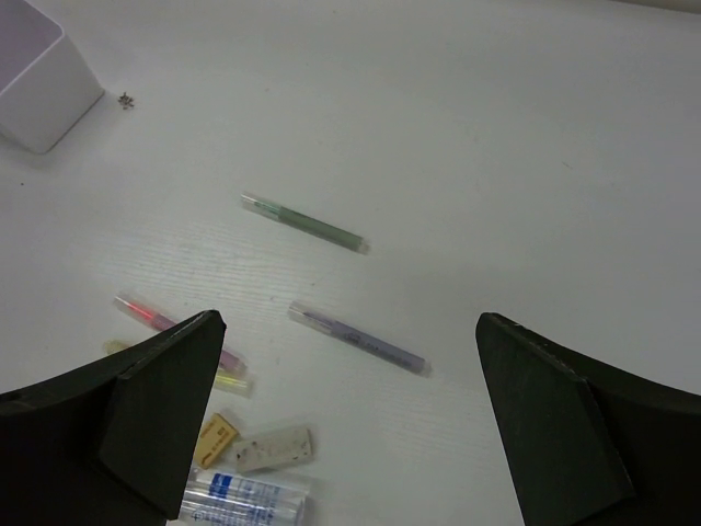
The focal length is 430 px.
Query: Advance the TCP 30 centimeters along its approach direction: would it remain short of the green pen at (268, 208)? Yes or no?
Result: no
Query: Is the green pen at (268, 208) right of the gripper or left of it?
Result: left
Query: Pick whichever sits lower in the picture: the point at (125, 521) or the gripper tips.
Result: the point at (125, 521)
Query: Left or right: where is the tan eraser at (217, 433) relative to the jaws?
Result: left
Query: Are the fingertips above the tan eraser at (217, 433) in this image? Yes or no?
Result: yes
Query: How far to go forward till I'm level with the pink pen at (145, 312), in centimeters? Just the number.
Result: 11.0
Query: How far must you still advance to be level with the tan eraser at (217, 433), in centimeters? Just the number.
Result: 2.4
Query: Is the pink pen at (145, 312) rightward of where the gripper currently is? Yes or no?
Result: no
